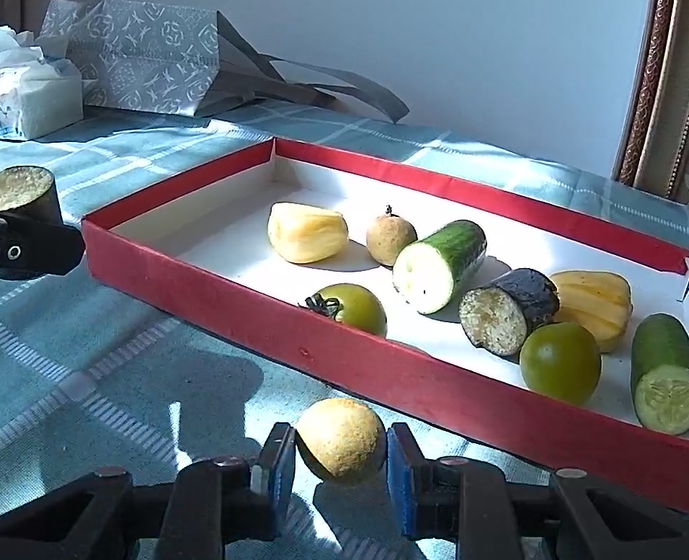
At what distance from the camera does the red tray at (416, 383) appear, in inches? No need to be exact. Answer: I'd estimate 7in.
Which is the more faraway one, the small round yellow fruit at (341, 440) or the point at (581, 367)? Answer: The point at (581, 367), by depth.
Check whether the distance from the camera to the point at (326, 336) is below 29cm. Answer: yes
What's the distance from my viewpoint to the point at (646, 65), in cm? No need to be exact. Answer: The point at (646, 65) sits about 49cm away.
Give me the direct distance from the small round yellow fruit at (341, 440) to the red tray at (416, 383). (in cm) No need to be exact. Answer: ~6cm
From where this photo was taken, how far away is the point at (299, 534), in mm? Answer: 155mm from the camera.
